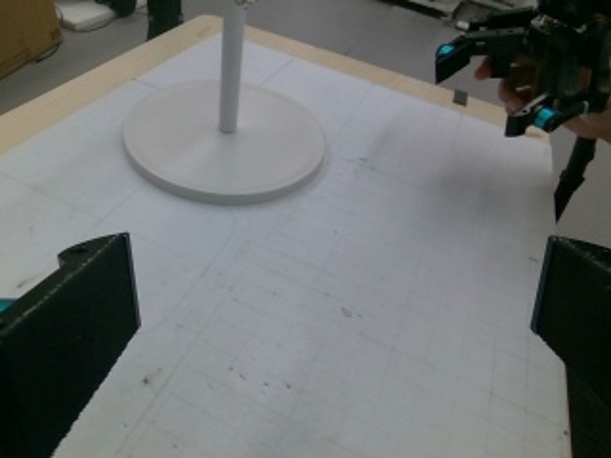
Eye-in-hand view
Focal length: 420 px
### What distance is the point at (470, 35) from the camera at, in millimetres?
That's 383 millimetres.

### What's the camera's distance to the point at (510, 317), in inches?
Estimated at 13.3 inches.

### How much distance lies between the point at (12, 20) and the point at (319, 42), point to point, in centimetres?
About 137.9 centimetres.

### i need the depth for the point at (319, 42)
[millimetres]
2205 millimetres from the camera.

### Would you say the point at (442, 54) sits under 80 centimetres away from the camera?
yes

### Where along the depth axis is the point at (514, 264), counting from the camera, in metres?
It's roughly 0.381 metres from the lens.

